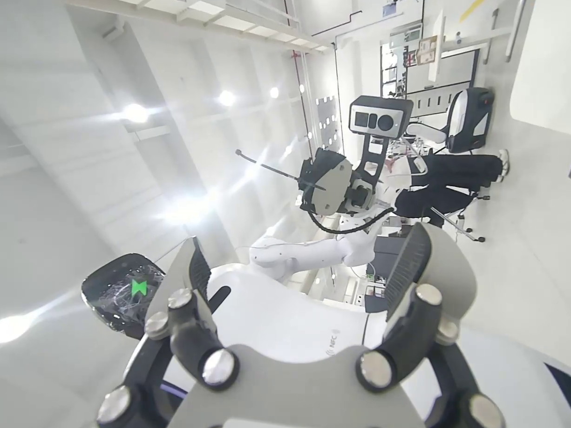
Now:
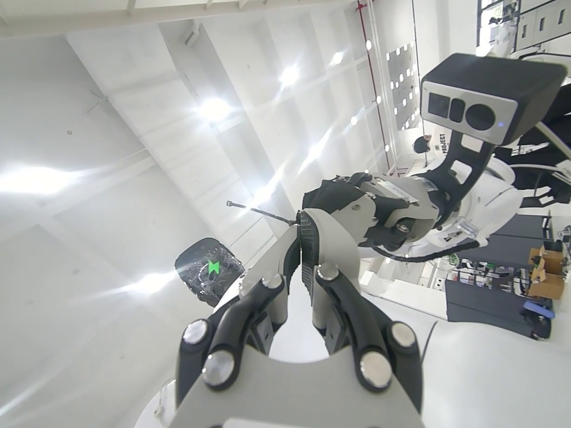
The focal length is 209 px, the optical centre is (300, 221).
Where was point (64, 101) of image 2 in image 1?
out of view
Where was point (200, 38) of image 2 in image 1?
[124, 36]
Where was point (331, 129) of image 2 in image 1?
[267, 154]
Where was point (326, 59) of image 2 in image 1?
[264, 91]
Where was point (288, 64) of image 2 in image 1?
[226, 87]
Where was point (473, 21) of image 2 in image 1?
[378, 90]
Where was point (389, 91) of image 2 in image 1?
[318, 130]
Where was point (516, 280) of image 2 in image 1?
hidden
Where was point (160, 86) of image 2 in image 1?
[61, 74]
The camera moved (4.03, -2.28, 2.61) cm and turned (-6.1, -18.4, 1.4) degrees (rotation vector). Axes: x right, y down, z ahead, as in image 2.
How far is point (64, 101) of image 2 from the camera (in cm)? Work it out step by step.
Same point in image 1: out of view, so can't triangulate
Estimated depth ~ 359.0 cm
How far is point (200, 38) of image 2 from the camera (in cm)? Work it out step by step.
Same point in image 1: (124, 36)
Lens distortion: small
Corrected for the turn = (124, 36) rotated by (6.1, 18.4, -1.4) degrees = (203, 38)
Parallax in x = 203 - 200 = 3 px, too small to triangulate
Estimated depth ~ 470.5 cm
